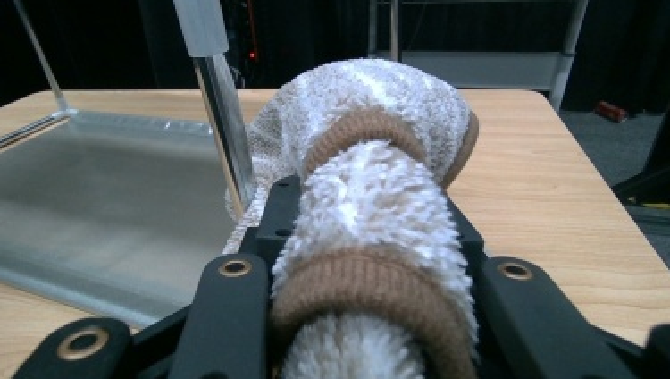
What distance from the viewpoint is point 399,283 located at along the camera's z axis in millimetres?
63

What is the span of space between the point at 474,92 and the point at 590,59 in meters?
1.588

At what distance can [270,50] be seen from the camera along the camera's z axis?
1842 millimetres

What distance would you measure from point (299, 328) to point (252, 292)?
0.034 ft

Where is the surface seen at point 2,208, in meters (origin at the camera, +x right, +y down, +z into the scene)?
(-0.310, 0.017, 0.348)

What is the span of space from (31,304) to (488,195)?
0.346 m

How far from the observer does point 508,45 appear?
1.661 m

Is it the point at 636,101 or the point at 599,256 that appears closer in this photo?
the point at 599,256

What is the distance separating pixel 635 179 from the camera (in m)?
1.183

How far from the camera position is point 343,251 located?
2.66 inches

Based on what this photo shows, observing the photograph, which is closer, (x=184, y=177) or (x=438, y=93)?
(x=438, y=93)

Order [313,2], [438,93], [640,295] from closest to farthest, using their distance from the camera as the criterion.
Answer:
[438,93] < [640,295] < [313,2]

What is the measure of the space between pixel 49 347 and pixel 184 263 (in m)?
0.232

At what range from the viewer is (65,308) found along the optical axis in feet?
0.803

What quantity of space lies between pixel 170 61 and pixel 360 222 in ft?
5.415

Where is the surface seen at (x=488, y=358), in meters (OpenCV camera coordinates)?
(0.026, 0.029, 0.067)

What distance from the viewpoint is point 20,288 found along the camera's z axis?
0.264 m

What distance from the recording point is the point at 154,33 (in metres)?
1.417

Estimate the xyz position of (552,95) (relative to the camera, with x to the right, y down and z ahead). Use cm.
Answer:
(84.3, -36.3, 153.1)

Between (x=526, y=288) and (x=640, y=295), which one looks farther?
(x=640, y=295)

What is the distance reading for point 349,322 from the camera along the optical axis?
6.0 cm

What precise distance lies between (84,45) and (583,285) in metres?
1.617

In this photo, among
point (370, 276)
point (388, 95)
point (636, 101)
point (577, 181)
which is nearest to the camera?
point (370, 276)
